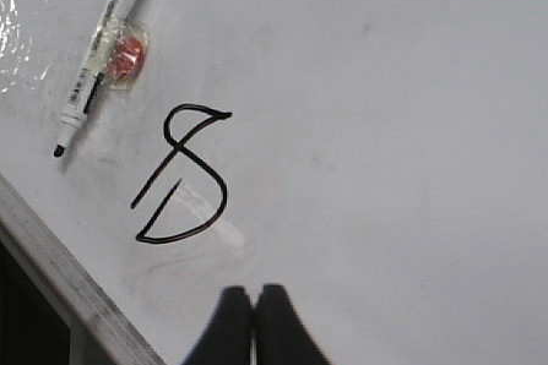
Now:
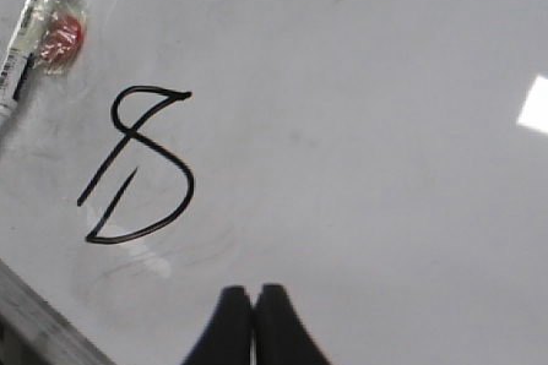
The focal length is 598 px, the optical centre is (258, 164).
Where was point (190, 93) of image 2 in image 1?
[230, 113]
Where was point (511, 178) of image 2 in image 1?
[502, 214]
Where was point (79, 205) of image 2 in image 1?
[132, 207]
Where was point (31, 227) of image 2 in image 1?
[92, 223]
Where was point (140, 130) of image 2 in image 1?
[186, 144]
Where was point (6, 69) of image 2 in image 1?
[78, 86]
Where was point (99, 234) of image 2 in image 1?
[147, 234]
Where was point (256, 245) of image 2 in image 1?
[275, 255]
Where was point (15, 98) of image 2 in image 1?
[85, 112]
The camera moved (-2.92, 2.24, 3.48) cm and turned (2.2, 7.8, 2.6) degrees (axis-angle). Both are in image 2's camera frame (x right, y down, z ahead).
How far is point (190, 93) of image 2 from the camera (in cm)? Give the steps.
In image 1: (230, 113)
Lens distortion: small
Without the rotation = (230, 113) rotated by (-2.2, -7.8, -2.6) degrees = (146, 139)
Parallax in y = 139 - 93 = 46 px
Pixels from centre = 139 - 164 = -25 px
Depth = (focal length × move down - pixels from centre × move ahead) / parallax = (598 × 2.24 - (-25) × 3.48) / 46 = (1339.52 - (-87)) / 46 = 1426.52 / 46 = 31.0 cm
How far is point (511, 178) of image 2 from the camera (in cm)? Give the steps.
In image 1: (502, 214)
Lens distortion: small
Without the rotation = (502, 214) rotated by (-2.2, -7.8, -2.6) degrees = (415, 226)
Parallax in x = 415 - 511 = -96 px
Pixels from centre = 415 - 258 = 157 px
Depth = (focal length × move right - pixels from centre × move ahead) / parallax = (598 × (-2.92) - 157 × 3.48) / (-96) = (-1746.16 - 546.36) / (-96) = -2292.52 / (-96) = 23.9 cm
